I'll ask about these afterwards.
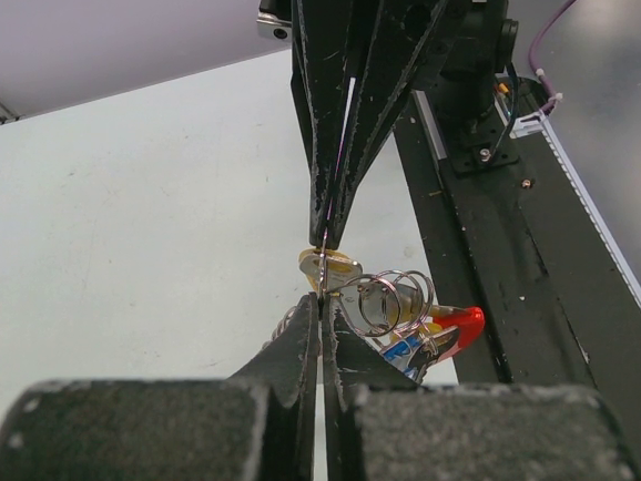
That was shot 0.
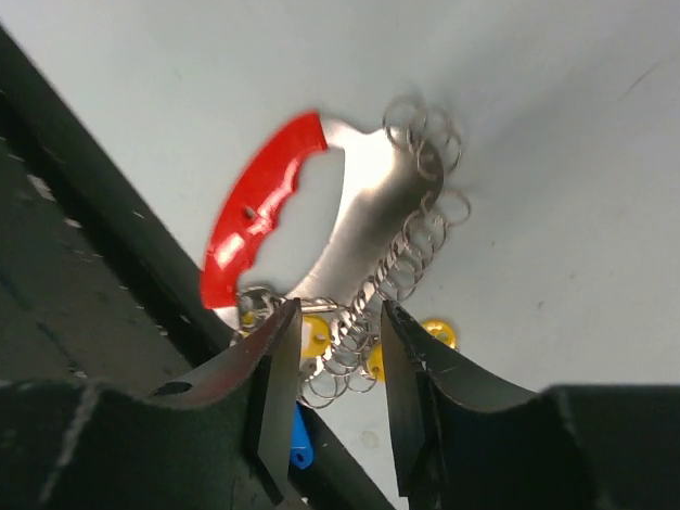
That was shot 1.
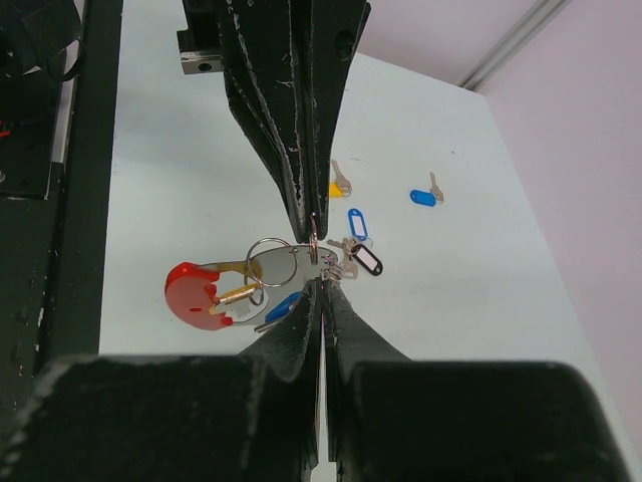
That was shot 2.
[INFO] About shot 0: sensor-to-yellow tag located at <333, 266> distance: 16.9 centimeters.
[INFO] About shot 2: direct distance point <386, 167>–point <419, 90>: 22.8 centimeters.
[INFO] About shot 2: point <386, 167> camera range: 58.8 centimeters.
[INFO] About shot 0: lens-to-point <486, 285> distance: 40.2 centimeters.
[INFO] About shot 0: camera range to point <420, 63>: 16.8 centimeters.
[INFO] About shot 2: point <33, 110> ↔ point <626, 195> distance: 76.7 centimeters.
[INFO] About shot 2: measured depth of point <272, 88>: 13.8 centimeters.
